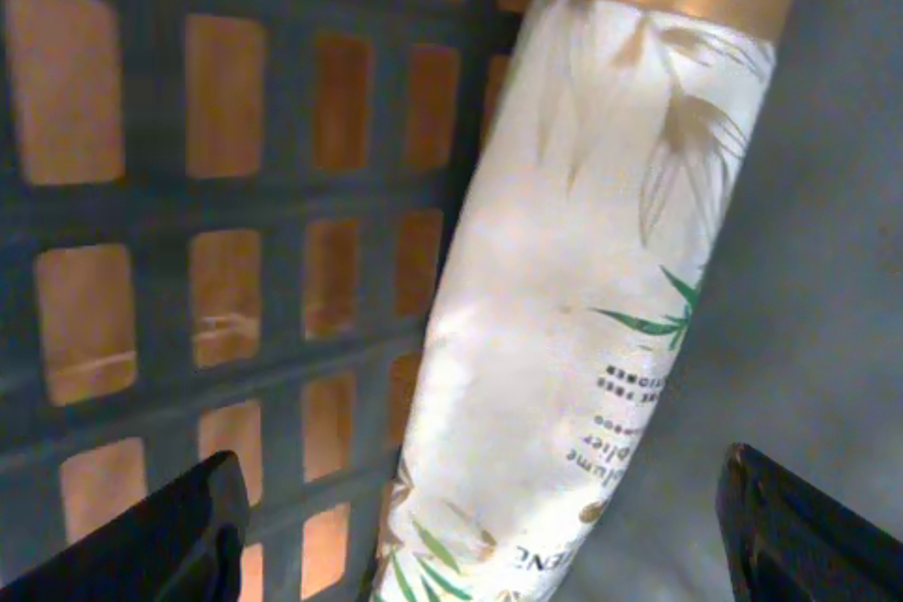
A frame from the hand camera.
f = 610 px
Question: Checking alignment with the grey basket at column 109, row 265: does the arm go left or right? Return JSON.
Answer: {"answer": "left"}

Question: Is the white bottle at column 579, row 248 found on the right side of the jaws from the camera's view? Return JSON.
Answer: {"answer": true}

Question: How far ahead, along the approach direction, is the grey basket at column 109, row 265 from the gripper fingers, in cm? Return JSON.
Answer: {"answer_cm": 2}

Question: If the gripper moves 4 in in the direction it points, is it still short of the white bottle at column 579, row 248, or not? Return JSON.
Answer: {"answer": false}

